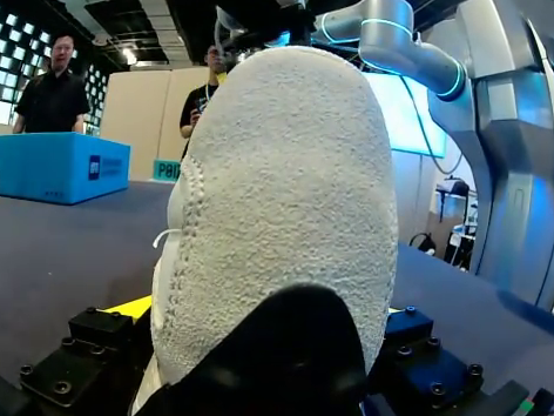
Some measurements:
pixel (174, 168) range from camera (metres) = 1.7
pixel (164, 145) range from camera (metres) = 2.3
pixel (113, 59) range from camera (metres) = 4.4
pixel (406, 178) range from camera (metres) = 2.5
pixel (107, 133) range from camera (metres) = 2.2
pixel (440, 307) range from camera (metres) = 0.2
